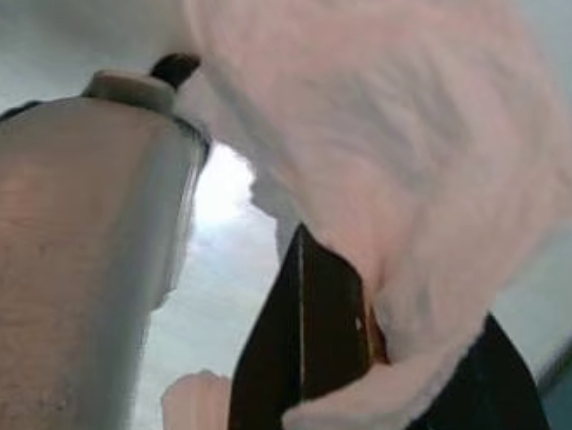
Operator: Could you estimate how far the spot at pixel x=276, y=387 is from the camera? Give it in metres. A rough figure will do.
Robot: 0.07 m
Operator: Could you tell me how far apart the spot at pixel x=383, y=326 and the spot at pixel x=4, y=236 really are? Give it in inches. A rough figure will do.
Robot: 4 in
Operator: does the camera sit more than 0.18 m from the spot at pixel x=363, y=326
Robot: no
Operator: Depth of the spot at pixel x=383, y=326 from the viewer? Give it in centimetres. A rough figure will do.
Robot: 7 cm
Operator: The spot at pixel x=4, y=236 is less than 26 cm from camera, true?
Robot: yes
